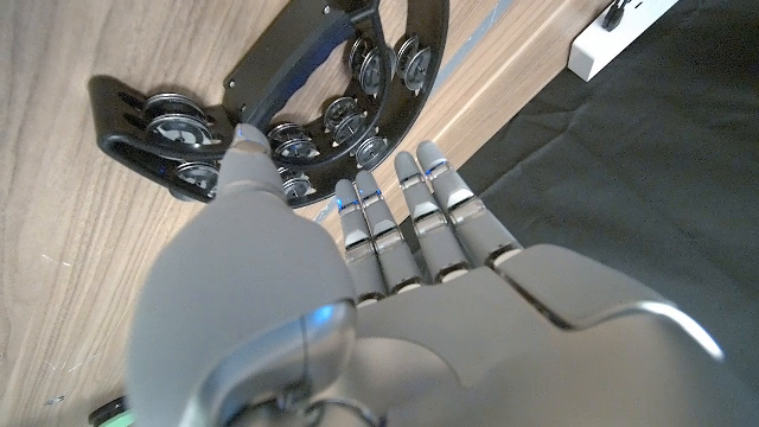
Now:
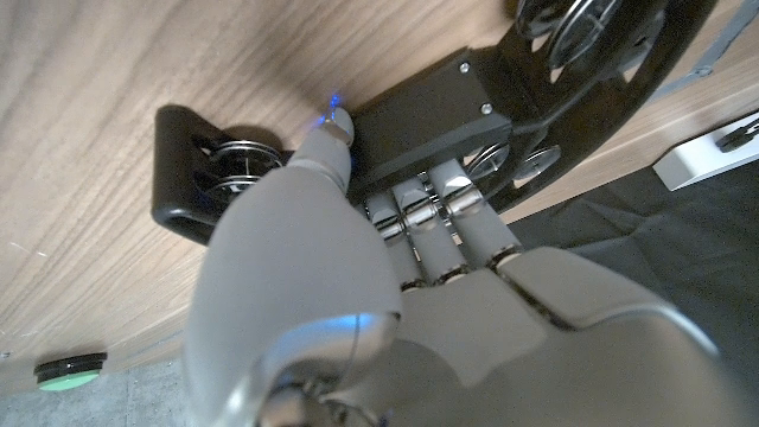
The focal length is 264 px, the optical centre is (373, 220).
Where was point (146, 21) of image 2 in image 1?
out of view
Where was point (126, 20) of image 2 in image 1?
out of view
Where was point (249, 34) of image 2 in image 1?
out of view
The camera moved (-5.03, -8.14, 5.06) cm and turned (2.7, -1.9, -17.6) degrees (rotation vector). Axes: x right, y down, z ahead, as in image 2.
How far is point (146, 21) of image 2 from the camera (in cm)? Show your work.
Match in image 1: out of view, so can't triangulate
Depth: about 7.3 cm
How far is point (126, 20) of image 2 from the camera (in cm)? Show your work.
Match in image 1: out of view, so can't triangulate
Depth: about 7.1 cm
